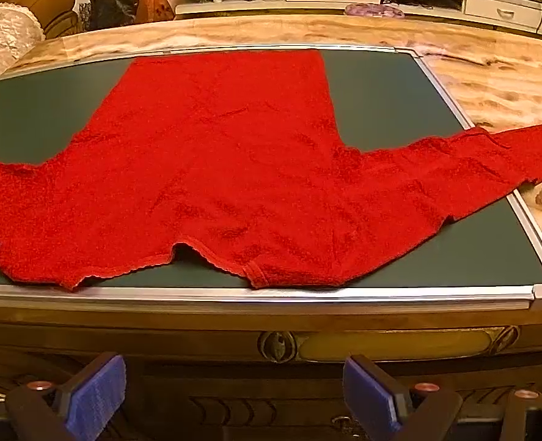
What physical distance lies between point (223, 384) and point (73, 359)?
172 mm

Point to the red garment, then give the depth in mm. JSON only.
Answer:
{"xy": [227, 172], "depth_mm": 491}

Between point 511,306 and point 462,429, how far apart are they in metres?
0.329

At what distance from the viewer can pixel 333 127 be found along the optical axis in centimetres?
56.2

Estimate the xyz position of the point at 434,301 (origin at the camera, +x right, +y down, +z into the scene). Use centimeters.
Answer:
(13.6, 6.5, 35.6)

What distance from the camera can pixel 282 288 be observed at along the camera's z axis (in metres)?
0.370

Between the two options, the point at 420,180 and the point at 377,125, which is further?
the point at 377,125

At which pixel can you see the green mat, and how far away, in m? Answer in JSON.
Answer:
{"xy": [416, 92], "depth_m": 0.653}

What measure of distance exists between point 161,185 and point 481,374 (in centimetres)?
41.0

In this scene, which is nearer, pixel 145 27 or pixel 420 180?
pixel 420 180

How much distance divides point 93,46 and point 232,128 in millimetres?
585

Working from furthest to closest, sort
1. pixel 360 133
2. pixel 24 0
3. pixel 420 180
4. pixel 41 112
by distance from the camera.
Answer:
1. pixel 24 0
2. pixel 41 112
3. pixel 360 133
4. pixel 420 180

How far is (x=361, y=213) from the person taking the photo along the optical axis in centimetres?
43.3

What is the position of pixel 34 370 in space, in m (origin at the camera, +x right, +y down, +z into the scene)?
(-0.288, 0.178, 0.479)

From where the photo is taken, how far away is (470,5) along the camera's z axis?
1979 mm

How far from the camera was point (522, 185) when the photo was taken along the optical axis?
19.43 inches

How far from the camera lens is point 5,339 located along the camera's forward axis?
42.8 centimetres

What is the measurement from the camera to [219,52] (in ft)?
2.597

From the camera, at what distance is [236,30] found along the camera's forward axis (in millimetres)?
931
